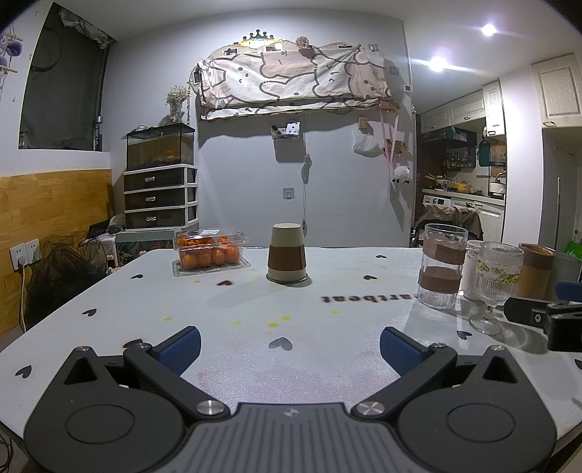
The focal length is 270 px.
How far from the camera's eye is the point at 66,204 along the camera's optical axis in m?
0.920

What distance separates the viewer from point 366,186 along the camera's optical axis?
4.323ft

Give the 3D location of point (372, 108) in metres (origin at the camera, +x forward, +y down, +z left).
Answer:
(1.181, -0.803, -0.421)

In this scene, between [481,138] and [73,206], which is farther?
[481,138]

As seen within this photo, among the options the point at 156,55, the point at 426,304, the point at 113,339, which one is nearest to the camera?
the point at 113,339

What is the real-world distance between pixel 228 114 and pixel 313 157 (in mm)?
480

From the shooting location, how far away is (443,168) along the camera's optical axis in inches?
128.05

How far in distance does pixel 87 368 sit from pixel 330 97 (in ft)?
4.620

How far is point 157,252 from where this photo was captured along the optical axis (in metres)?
0.754

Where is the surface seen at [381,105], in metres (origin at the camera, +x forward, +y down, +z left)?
(1.149, -0.808, -0.462)

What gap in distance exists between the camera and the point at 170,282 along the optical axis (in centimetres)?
52.7

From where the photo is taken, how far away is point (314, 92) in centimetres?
114.0

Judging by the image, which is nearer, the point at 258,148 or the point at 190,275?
the point at 190,275

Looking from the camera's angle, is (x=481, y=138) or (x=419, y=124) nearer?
(x=481, y=138)

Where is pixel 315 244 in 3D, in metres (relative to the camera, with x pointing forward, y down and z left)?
(1.412, -0.107, -0.130)

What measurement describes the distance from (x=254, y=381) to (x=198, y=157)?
4.268ft

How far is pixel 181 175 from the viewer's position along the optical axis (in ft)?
3.615

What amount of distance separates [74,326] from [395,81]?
162.7 centimetres

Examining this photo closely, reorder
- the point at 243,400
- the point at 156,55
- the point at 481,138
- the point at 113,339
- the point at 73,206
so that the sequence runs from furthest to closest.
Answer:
1. the point at 481,138
2. the point at 156,55
3. the point at 73,206
4. the point at 113,339
5. the point at 243,400

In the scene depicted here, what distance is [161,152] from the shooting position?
3.598 ft

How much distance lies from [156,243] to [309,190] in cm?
77.8

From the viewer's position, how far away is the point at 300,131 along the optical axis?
4.073ft

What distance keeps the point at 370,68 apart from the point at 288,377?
144.4 centimetres
